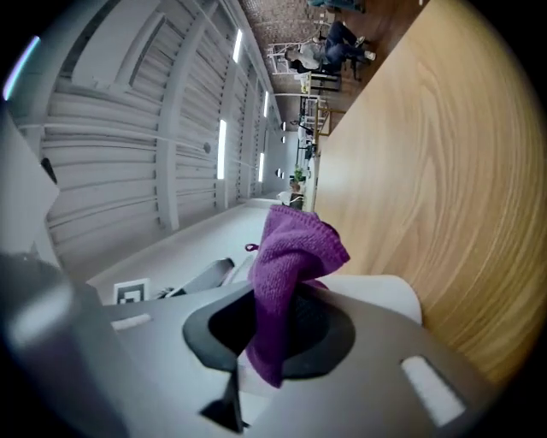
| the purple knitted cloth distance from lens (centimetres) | 7.4 |
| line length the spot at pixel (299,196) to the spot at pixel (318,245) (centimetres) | 195.6 |
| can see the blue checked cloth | No. |
